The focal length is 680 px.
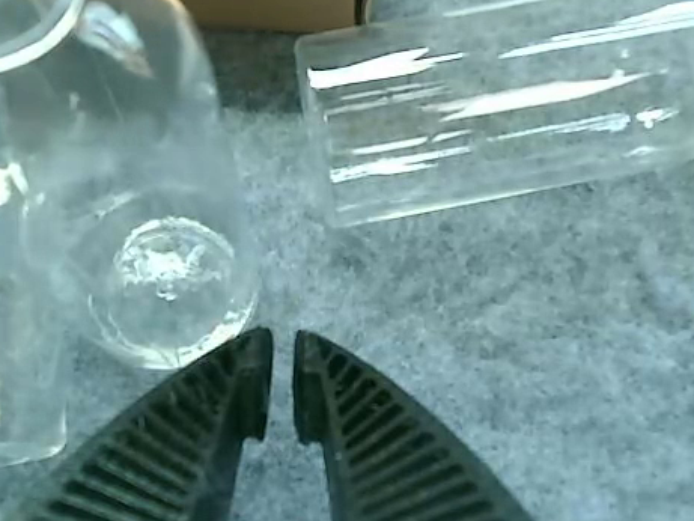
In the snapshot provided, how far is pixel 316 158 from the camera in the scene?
0.550 ft

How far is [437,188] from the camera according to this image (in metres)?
0.17

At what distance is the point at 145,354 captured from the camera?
0.16m

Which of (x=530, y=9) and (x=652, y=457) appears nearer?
(x=652, y=457)

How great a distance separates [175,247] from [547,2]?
11.6 centimetres

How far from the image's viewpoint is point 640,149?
0.547ft

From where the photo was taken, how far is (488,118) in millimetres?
170

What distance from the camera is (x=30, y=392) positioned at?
6.06 inches

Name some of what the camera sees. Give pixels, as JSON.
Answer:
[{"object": "bottle", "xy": [51, 131]}]

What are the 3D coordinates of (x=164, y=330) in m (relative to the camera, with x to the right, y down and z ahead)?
(-0.042, 0.016, 0.157)

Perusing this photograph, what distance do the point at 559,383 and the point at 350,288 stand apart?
5.0cm

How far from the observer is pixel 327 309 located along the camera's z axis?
158 mm

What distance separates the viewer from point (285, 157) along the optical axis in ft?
0.55

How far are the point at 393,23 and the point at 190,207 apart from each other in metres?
0.07

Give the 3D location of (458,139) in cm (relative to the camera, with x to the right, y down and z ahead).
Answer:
(2.8, -3.0, 16.8)

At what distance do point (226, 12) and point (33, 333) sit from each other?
0.09m
